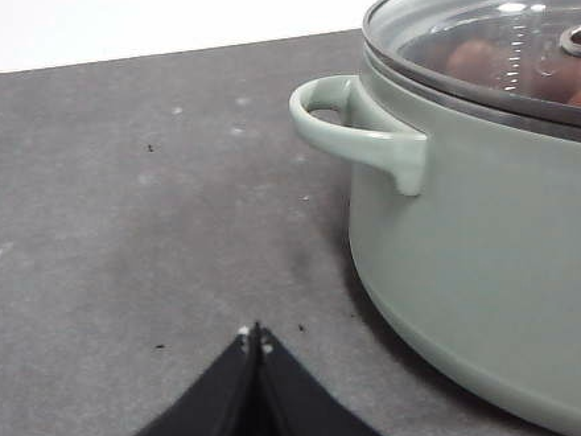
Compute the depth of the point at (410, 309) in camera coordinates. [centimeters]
~25.9cm
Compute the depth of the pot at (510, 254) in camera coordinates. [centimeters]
~21.0cm
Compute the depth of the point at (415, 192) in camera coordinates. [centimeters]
~23.3cm
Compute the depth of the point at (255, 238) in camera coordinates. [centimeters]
~38.1cm
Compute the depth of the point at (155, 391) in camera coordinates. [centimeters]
~27.6cm
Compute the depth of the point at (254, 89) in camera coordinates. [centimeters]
~60.6cm
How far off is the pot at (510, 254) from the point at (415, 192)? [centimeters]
~4.2cm
